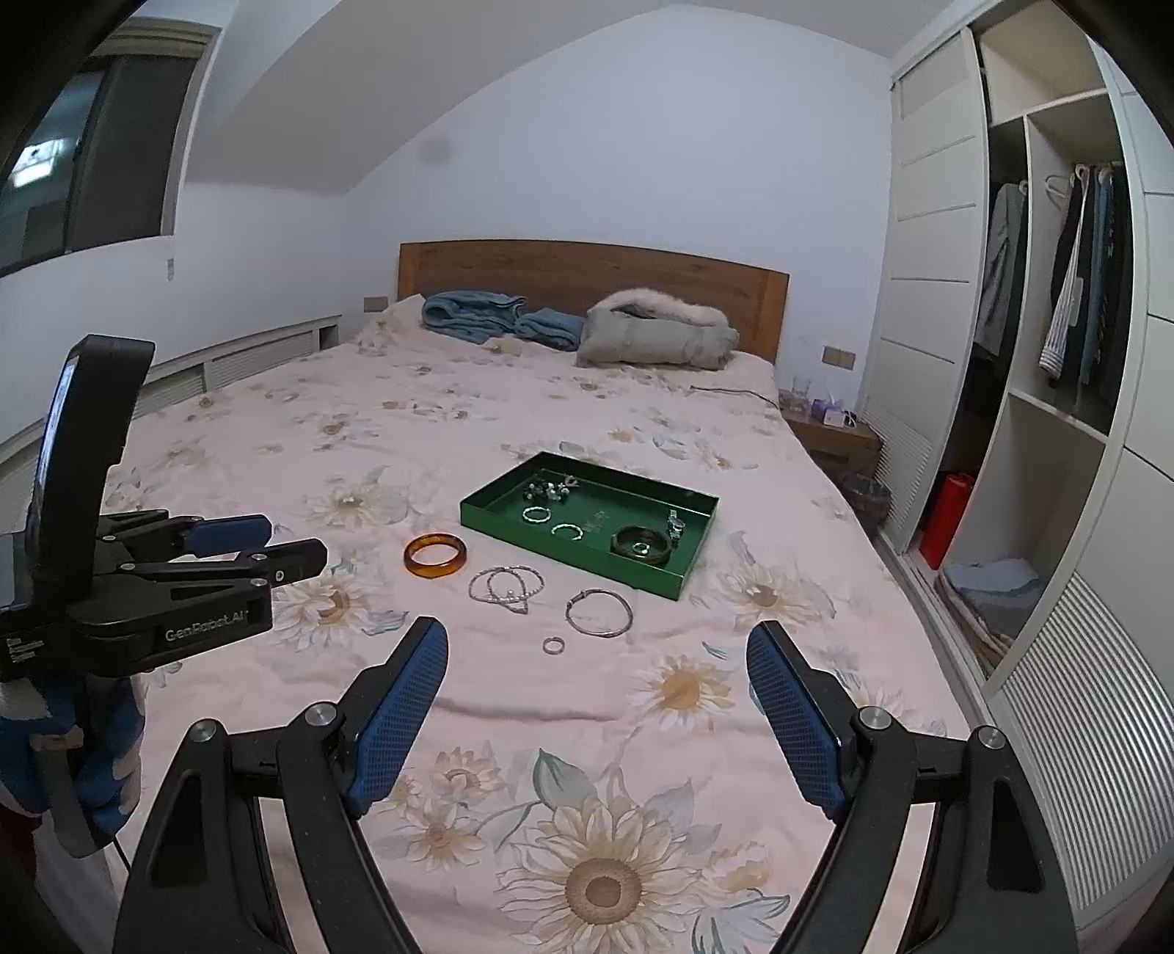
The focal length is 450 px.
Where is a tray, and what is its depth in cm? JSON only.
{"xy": [609, 498], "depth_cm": 69.1}
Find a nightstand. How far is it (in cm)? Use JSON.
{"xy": [841, 452], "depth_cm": 164.0}
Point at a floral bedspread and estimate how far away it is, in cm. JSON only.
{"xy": [605, 796], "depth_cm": 27.7}
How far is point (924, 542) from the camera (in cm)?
135.8
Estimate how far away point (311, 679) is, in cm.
32.3
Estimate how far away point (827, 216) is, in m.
1.561
